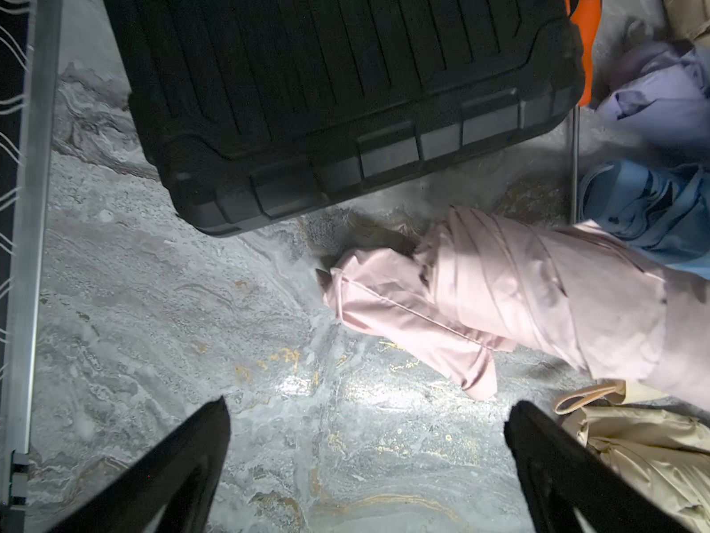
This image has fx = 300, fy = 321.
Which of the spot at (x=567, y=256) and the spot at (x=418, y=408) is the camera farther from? spot at (x=418, y=408)
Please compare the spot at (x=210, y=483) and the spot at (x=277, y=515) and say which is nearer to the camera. spot at (x=210, y=483)
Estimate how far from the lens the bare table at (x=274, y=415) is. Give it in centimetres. 27.6
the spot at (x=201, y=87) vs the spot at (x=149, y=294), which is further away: spot at (x=149, y=294)
